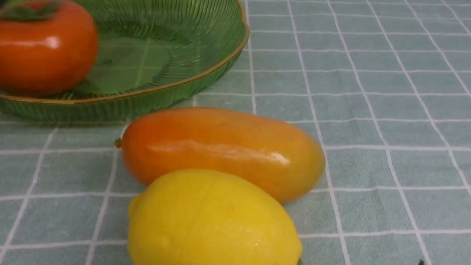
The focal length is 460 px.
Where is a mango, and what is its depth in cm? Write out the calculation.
Position in the image: (221, 151)
Opposite edges: (122, 138), (324, 166)
Size in pixels = √((324 − 122)² + (166 − 138)²) = 204 px
True size ≈ 11.8 cm
Depth = focal length × true size ÷ size in pixels = 460 × 11.8 ÷ 204 = 26.6 cm
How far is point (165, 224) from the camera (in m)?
0.204
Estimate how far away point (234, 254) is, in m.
0.201
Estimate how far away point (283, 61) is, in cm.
43.2
